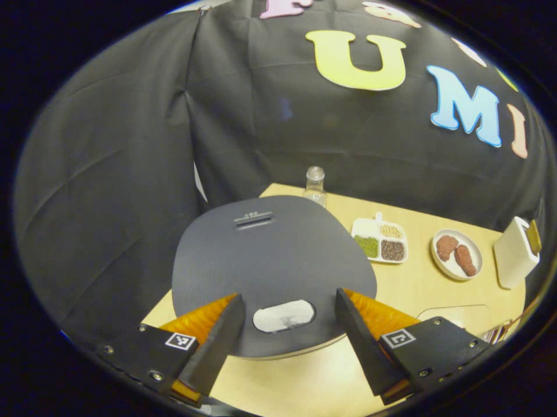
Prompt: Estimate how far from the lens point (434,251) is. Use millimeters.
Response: Around 353 millimeters.

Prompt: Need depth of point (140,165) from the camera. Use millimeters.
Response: I'd say 532 millimeters.

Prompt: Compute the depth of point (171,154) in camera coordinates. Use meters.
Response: Maybe 0.627 meters.

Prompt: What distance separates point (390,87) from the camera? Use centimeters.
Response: Somewhere near 38.0 centimeters.

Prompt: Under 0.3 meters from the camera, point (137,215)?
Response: No.

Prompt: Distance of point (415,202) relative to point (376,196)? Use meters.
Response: About 0.178 meters, straight-line.

